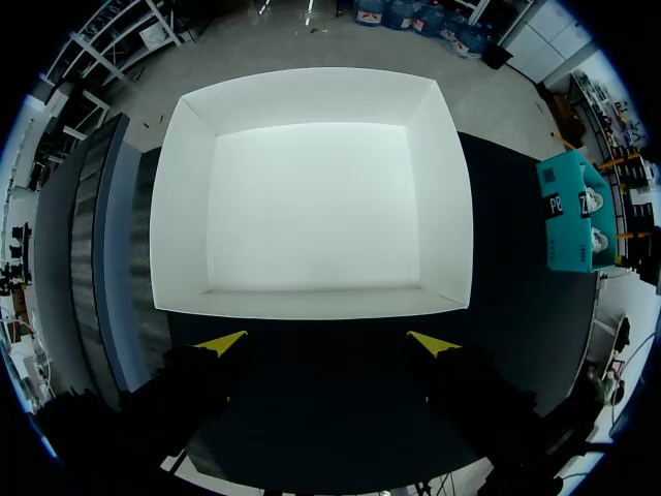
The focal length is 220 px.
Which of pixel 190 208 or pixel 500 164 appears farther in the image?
pixel 500 164

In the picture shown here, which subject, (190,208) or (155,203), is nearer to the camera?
(155,203)

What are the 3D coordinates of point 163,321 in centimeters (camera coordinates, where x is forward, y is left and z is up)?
(34.7, 34.7, -14.4)

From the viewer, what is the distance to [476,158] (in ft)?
1.146

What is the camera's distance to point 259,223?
0.344 meters

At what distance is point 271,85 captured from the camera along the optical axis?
9.26 inches

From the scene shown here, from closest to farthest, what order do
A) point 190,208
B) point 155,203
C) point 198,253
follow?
point 155,203 < point 190,208 < point 198,253

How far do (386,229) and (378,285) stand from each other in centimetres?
9.1

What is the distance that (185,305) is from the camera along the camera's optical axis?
22.5 centimetres

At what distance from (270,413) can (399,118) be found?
619 mm

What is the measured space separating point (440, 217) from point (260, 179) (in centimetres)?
28.9

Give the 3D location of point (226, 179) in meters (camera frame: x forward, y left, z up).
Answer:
(0.343, 0.181, 0.132)

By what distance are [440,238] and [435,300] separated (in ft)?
0.285

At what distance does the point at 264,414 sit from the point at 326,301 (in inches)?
12.17

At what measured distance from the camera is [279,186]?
1.127 ft

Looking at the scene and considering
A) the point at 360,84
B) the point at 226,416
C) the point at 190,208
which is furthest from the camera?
the point at 226,416

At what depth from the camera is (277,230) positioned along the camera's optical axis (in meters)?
0.344

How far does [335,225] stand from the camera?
34.5 centimetres

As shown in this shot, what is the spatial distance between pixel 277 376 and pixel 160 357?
0.961 ft

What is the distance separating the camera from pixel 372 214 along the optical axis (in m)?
0.345

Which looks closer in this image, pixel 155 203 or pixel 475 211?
pixel 155 203

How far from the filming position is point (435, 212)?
285mm

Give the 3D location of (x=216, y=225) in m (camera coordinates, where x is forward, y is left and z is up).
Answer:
(0.343, 0.195, 0.048)
